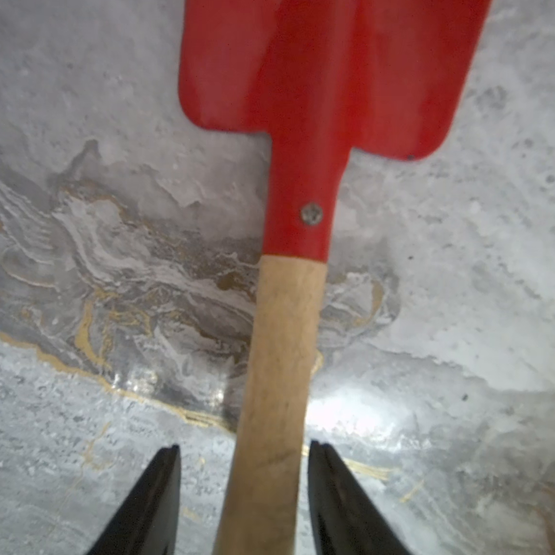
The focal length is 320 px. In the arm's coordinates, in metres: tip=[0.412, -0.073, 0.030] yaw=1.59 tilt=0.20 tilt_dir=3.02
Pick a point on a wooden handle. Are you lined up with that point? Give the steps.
Wooden handle: at (260, 503)
Spot straight below the gripper: (244, 457)
Gap right in the image ≈ 0.002 m
Gap up in the image ≈ 0.008 m (measured parallel to the ground, though from here the point appears below the landing spot)
Image right, in the arm's axes = (cos(yaw), sin(yaw)) = (cos(1.59), sin(1.59)) = (-0.019, 1.000)
Image up, in the arm's axes = (-sin(yaw), cos(yaw)) = (-1.000, -0.019)
Move = gap right · image right + gap up · image up = 0.002 · (-0.019, 1.000) + 0.008 · (-1.000, -0.019) = (-0.008, 0.002) m
New position = tip + move = (0.412, -0.073) + (-0.008, 0.002) = (0.404, -0.071) m
Length of the move = √((-0.008)² + 0.002²) = 0.008 m
Lined up (within 0.02 m)? 0.008 < 0.02, so yes
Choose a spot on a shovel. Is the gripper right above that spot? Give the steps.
Shovel: at (327, 62)
Spot straight below the gripper: (244, 457)
Gap right in the image ≈ 0.020 m
Gap up in the image ≈ 0.099 m
Image right, in the arm's axes = (cos(yaw), sin(yaw)) = (cos(1.59), sin(1.59)) = (-0.019, 1.000)
Image up, in the arm's axes = (-sin(yaw), cos(yaw)) = (-1.000, -0.019)
Move = gap right · image right + gap up · image up = 0.020 · (-0.019, 1.000) + 0.099 · (-1.000, -0.019) = (-0.099, 0.018) m
New position = tip + move = (0.412, -0.073) + (-0.099, 0.018) = (0.313, -0.055) m
Length of the move = √((-0.099)² + 0.018²) = 0.101 m
Lined up (within 0.02 m)? 0.101 ≥ 0.02, so no
